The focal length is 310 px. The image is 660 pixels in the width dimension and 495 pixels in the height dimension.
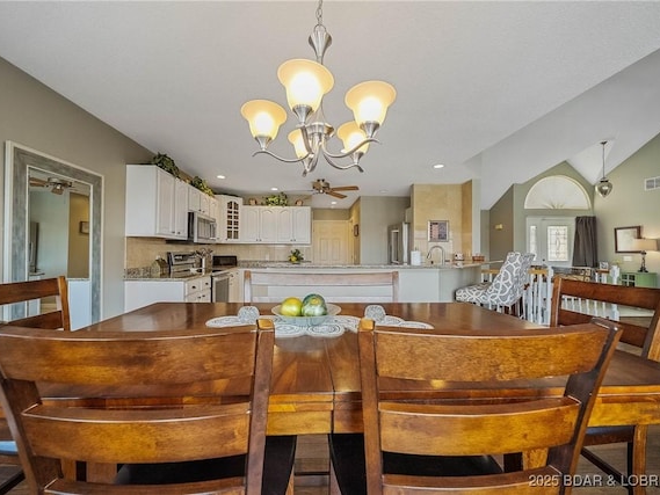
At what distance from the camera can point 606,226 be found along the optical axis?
25.6 feet

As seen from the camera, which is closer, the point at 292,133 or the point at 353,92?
the point at 353,92

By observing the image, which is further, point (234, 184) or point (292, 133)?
point (234, 184)

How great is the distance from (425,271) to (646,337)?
2199 millimetres

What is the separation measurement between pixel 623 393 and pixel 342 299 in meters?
1.90

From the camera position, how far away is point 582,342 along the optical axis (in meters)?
0.53

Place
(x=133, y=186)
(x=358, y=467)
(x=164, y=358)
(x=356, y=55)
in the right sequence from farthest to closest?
1. (x=133, y=186)
2. (x=356, y=55)
3. (x=358, y=467)
4. (x=164, y=358)

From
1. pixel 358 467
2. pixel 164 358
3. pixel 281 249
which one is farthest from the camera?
pixel 281 249

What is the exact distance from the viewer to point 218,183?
5519 mm

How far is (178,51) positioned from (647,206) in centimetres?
891

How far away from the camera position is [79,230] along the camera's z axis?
262 centimetres

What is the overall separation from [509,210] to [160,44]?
8.39m

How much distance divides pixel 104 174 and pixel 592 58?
153 inches

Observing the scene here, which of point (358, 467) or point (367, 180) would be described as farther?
point (367, 180)

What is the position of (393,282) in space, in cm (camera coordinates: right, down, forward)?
(38, 21, 189)

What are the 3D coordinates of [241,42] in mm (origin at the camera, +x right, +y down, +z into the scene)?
(-503, -1162, 1769)

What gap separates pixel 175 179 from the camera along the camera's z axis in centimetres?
369

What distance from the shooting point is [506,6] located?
60.3 inches

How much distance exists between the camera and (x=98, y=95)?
2332mm

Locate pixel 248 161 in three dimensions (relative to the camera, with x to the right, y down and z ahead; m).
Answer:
(-1.09, -1.15, 4.18)

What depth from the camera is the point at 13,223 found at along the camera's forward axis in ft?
6.38

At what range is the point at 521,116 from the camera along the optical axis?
280 centimetres

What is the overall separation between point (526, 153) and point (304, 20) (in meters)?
6.06
